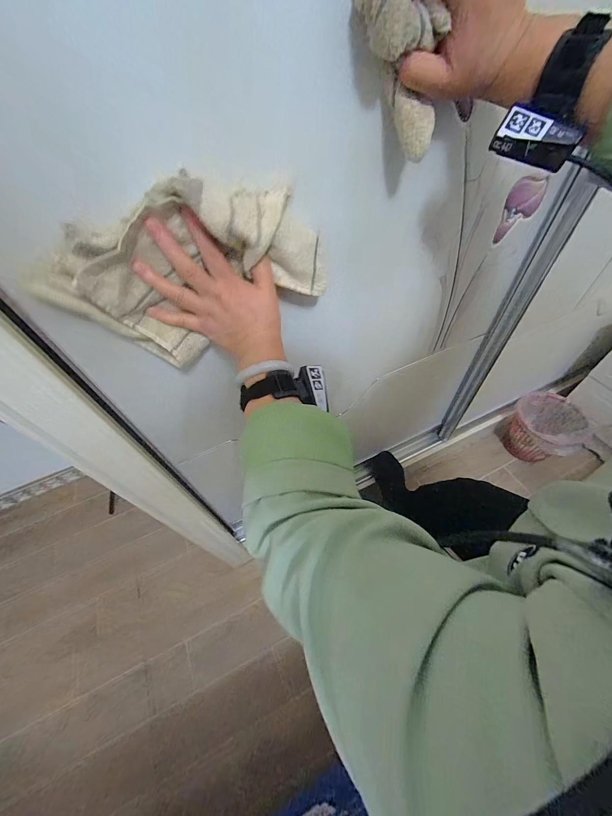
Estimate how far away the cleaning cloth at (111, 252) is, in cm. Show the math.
Endpoints: (63, 309), (290, 189)
Actual span ~ 28.3 cm
Span in the image = sqrt((290 - 63)**2 + (309 - 189)**2) = 257 px
Focal length ~ 300 px
Depth = focal length * actual span / span in the image = 300 * 28.3 / 257 = 33.0 cm
